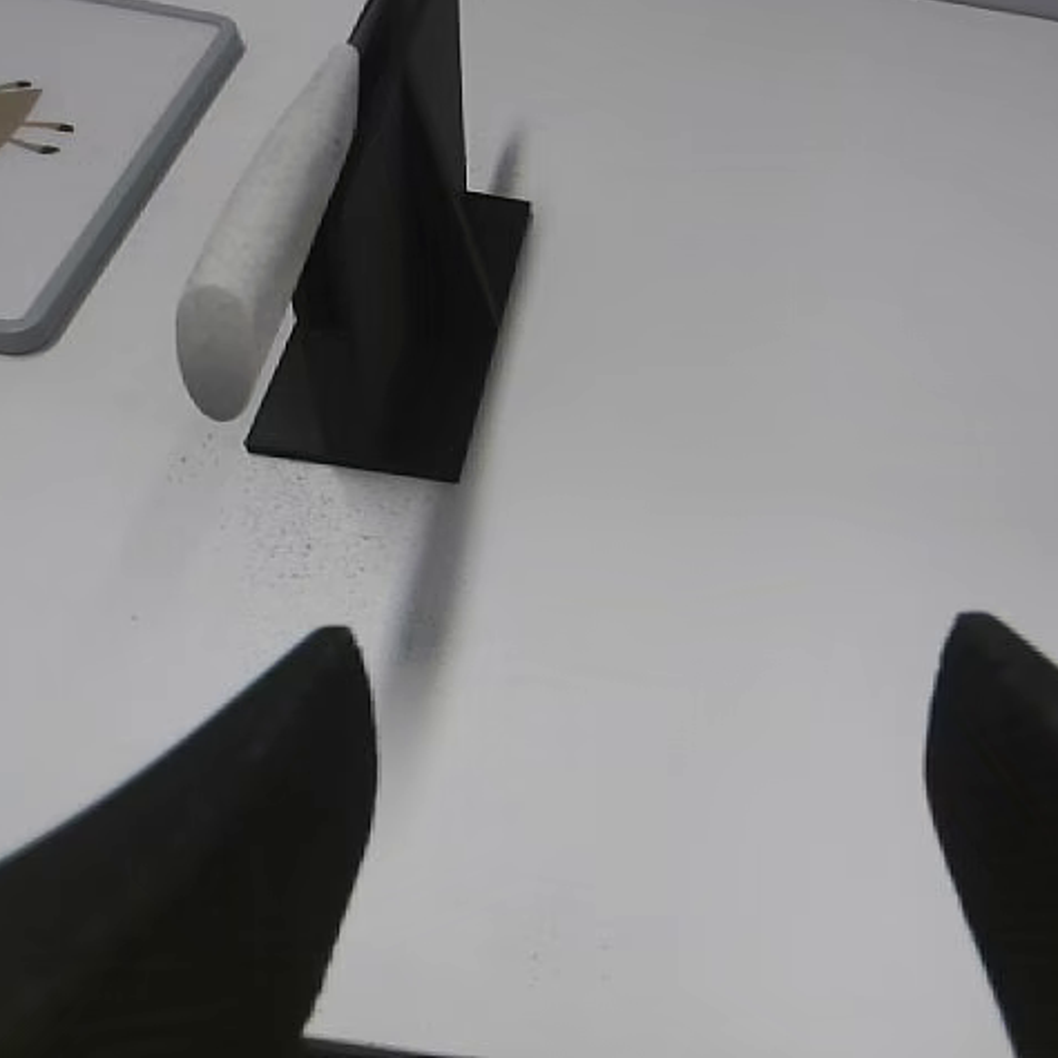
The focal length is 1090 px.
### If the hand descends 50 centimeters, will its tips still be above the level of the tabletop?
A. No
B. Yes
A.

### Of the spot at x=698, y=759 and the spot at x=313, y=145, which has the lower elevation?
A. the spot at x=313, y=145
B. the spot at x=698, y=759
B.

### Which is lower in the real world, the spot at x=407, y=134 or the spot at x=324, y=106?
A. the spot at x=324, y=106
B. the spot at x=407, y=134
B.

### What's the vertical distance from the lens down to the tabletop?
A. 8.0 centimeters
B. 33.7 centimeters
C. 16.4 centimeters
B.

